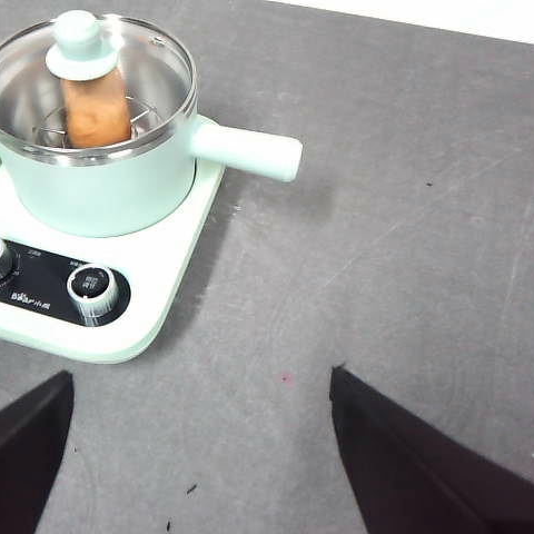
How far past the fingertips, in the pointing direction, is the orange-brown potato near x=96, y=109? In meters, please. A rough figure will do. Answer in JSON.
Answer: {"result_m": 0.27}
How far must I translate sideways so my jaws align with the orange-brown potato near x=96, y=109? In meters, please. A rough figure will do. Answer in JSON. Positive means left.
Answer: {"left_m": 0.08}
